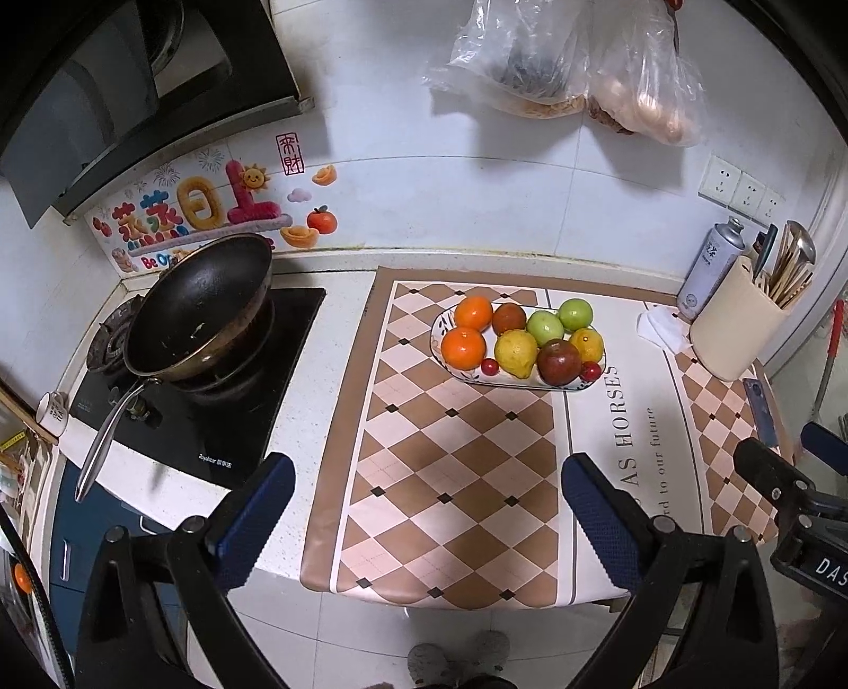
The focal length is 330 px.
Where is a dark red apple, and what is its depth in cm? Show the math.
Position in the image: (557, 360)
Endpoints: (551, 340), (566, 384)
Size in pixels = sqrt((566 - 551)^2 + (384 - 340)^2) = 46 px
Physical size: about 6.2 cm
Depth = focal length * physical size / size in pixels = 330 * 6.2 / 46 = 44.5 cm
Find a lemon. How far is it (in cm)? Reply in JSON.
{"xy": [587, 341], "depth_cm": 42.4}
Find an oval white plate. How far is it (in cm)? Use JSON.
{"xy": [498, 376], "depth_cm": 46.0}
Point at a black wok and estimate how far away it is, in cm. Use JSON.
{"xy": [192, 317], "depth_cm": 49.2}
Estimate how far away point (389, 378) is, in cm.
48.0
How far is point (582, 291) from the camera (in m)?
0.576
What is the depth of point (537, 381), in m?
0.449
